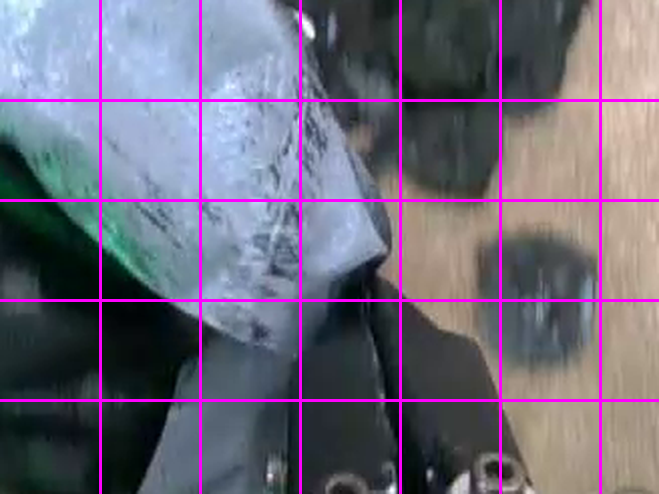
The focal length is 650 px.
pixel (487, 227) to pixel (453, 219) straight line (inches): 0.8
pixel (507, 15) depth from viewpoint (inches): 16.9
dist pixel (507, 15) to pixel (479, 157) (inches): 3.2
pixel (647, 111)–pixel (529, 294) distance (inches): 4.5
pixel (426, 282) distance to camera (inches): 14.7
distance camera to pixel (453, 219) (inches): 15.2
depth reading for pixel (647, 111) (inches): 15.4
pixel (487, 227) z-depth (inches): 15.0
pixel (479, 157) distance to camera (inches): 15.5
